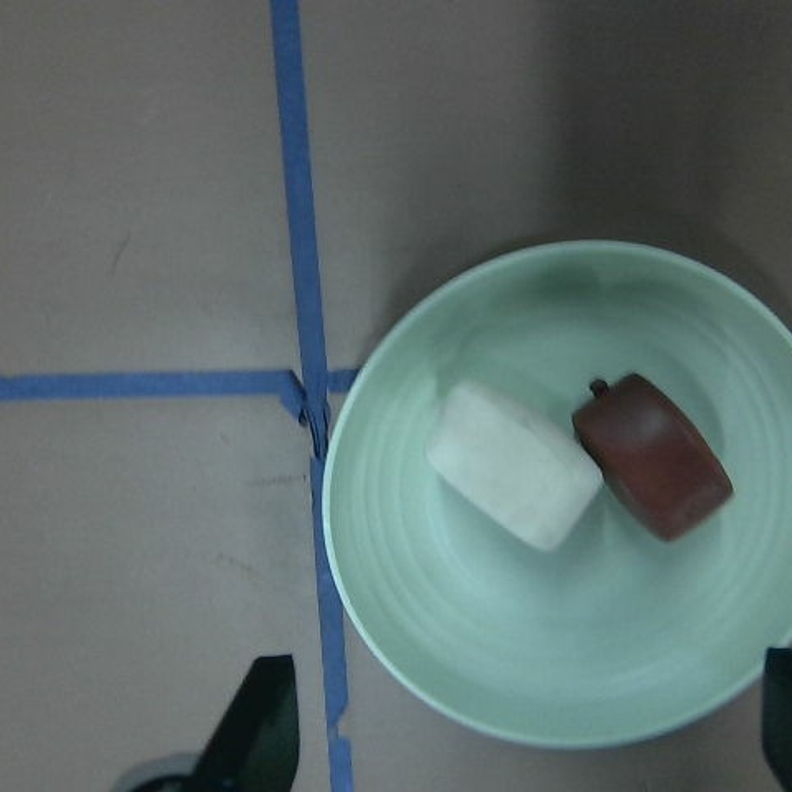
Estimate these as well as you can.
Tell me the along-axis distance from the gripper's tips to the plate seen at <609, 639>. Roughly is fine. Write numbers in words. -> One hundred sixty millimetres
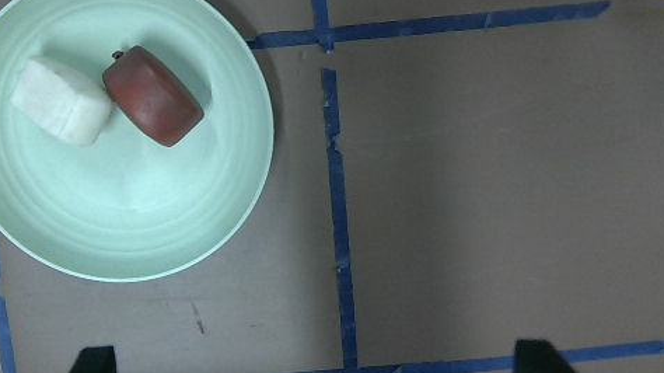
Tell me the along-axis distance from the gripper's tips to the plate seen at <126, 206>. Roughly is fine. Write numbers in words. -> Two hundred seventy-eight millimetres
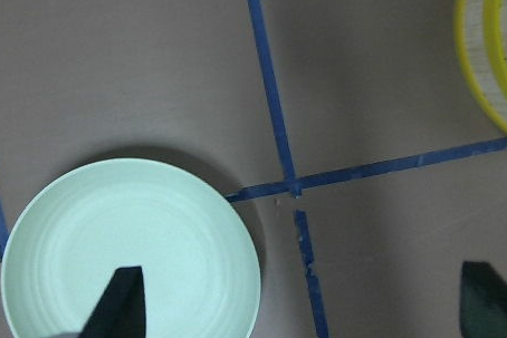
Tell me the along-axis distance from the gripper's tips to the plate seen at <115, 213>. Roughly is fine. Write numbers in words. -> Two hundred fifty-four millimetres
